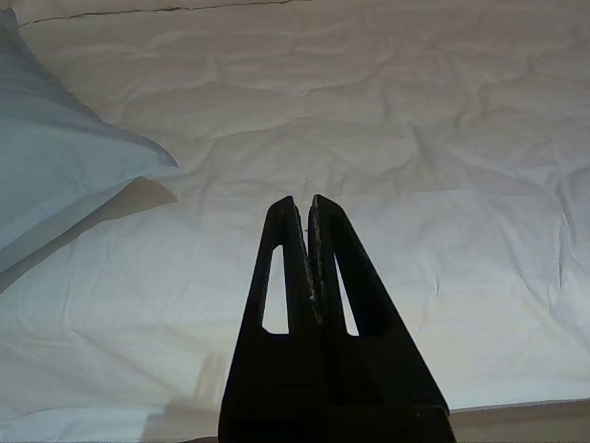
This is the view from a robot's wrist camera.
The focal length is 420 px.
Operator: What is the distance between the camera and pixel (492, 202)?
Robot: 49.7 centimetres
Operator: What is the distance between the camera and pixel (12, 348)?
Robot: 42.2 centimetres
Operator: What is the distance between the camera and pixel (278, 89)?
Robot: 71.5 centimetres
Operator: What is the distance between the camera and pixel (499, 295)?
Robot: 44.3 centimetres
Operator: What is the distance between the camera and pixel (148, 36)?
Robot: 88.5 centimetres
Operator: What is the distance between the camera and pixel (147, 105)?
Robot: 66.7 centimetres
